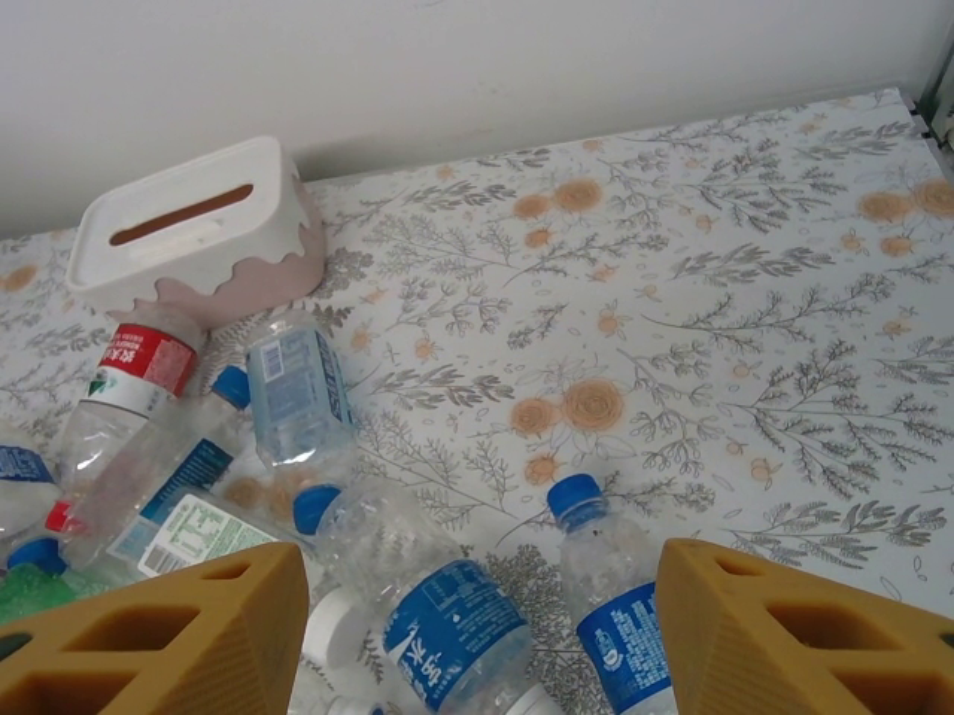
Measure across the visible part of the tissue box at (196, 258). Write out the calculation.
Actual span ≈ 14.6 cm
Opposite edges: (165, 171), (220, 324)
Span in pixels = √((220 - 165)² + (324 - 171)²) = 163 px
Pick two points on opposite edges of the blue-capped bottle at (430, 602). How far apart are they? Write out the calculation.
Actual span ≈ 5.8 cm
Opposite edges: (383, 637), (479, 567)
Span in pixels = √((479 - 383)² + (637 - 567)²) = 119 px
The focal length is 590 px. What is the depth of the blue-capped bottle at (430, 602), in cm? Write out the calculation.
Distance from the camera = focal length · actual span / span in pixels = 590 · 5.8 / 119 = 28.8 cm
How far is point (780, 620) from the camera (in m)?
0.07
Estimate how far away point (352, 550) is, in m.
0.32
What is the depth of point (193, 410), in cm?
44.2
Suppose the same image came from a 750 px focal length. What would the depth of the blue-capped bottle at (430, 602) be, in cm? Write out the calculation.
Distance from the camera = focal length · actual span / span in pixels = 750 · 5.8 / 119 = 36.6 cm
